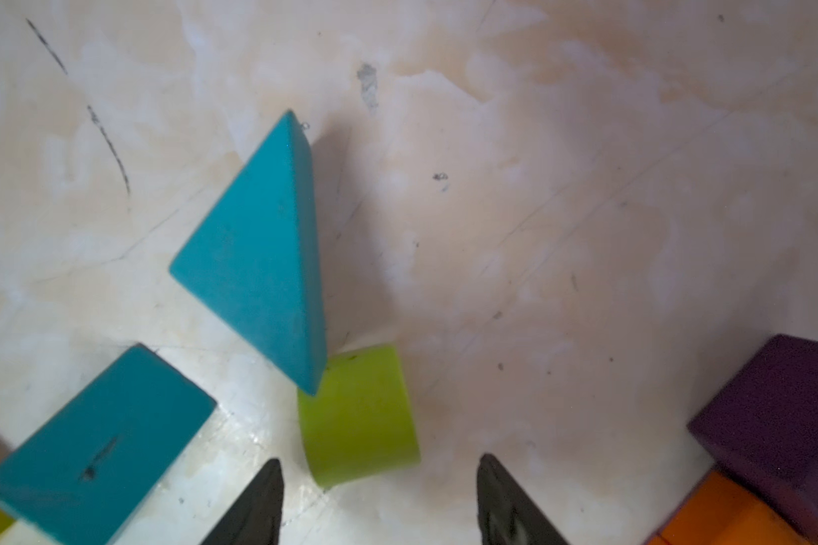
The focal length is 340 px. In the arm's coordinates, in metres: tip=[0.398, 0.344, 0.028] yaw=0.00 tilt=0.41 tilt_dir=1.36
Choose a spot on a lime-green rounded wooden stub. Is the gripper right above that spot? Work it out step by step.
Lime-green rounded wooden stub: at (360, 413)
Where the gripper would land: (376, 484)
Gap right in the picture ≈ -0.005 m
Gap up in the picture ≈ 0.021 m
Picture right, in the arm's axes = (cos(yaw), sin(yaw)) = (cos(0.00), sin(0.00)) = (1.000, 0.000)
Picture up, in the arm's axes = (-sin(yaw), cos(yaw)) = (0.000, 1.000)
Move = gap right × picture right + gap up × picture up = -0.005 × (1.000, 0.000) + 0.021 × (0.000, 1.000) = (-0.005, 0.021) m
Target = tip + move = (0.398, 0.344) + (-0.005, 0.021) = (0.393, 0.365) m
Length of the move = √((-0.005)² + 0.021²) = 0.022 m
Lined up (within 0.02 m)? 0.022 ≥ 0.02, so no
